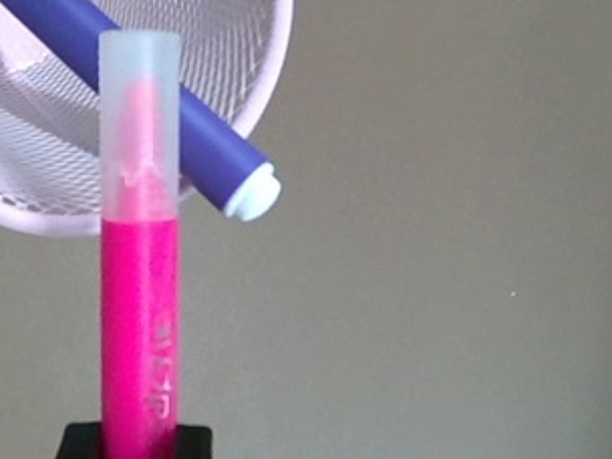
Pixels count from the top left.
The camera sees the spot at pixel (592, 9) at a depth of 42.0 cm.
The distance between the lens and the spot at pixel (413, 280) is 43.5 cm.
Looking through the camera, the spot at pixel (490, 381) is about 54.7 cm away.
In the comparison between the spot at pixel (558, 439) and the spot at pixel (359, 335), the closer to the camera is the spot at pixel (359, 335).
